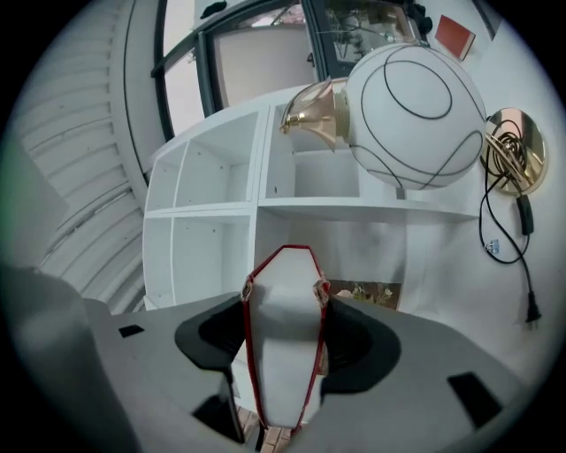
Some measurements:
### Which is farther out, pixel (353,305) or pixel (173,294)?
Pixel (173,294)

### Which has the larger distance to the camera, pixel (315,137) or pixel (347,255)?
Pixel (347,255)

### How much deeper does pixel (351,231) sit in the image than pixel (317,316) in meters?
0.681 m

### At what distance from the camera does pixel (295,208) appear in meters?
0.281 m

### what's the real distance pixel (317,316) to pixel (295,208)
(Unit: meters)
0.221 m

